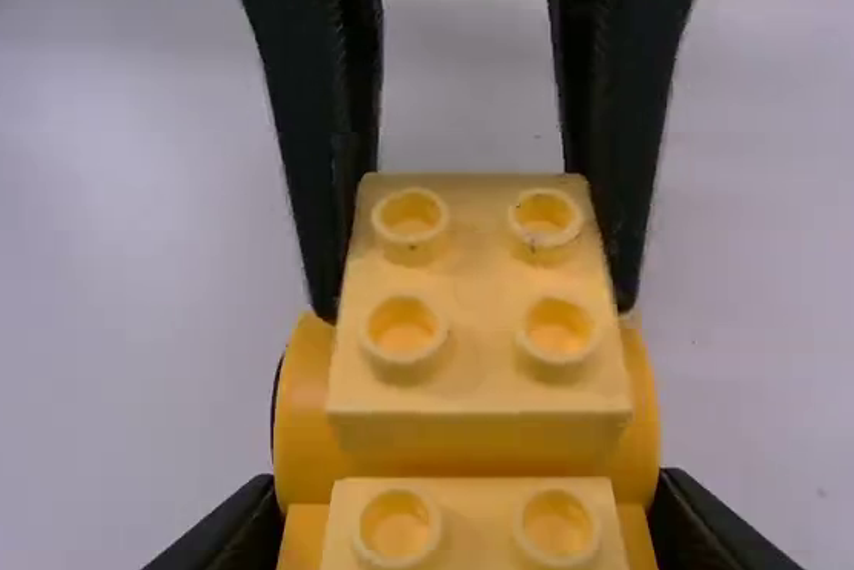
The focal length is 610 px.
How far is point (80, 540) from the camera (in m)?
0.10
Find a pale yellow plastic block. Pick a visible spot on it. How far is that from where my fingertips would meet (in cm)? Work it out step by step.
Where the fingertips would meet: at (476, 507), depth ≈ 9.5 cm
Pale yellow plastic block: at (433, 563), depth ≈ 5.8 cm
Forward = object depth - fingertip depth = 5.8 - 9.5 = -3.7 cm
Right of the fingertips ≈ -0.4 cm
Down from the fingertips ≈ -0.8 cm
Total distance = sqrt(forward^2 + right^2 + down^2) = sqrt((-3.7)^2 + (-0.4)^2 + (-0.8)^2) = 3.8 cm
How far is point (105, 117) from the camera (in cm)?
19.7
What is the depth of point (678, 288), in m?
0.15
